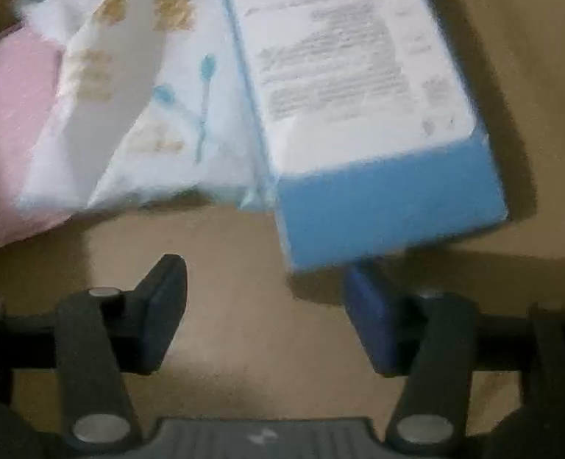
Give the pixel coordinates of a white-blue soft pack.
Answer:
(137, 87)

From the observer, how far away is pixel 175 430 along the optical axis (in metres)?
0.062

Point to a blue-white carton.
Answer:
(350, 73)

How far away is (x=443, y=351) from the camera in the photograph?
0.260 ft

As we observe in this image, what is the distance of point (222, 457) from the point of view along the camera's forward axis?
59 mm

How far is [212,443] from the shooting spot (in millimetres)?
61

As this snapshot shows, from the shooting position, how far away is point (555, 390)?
66 mm

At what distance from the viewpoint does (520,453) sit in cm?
5.7

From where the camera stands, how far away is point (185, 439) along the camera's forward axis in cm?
6.1

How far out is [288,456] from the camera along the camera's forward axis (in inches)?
2.33
